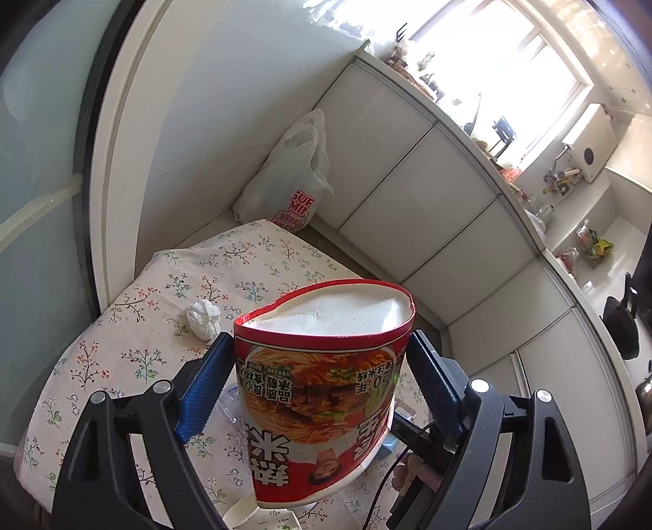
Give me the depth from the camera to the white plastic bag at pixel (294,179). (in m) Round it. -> 0.81 m
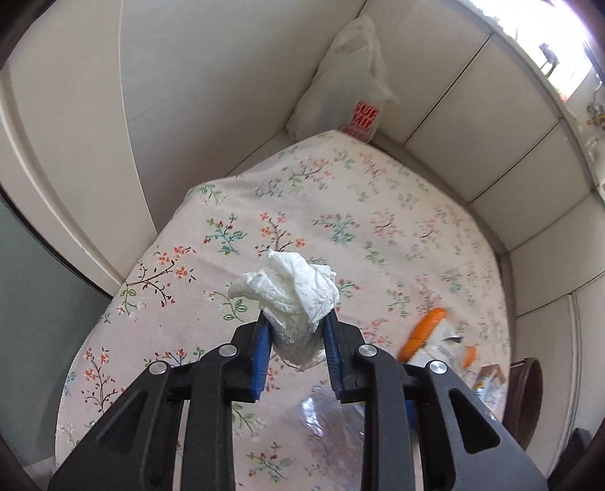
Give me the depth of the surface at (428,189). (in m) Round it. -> 0.38 m
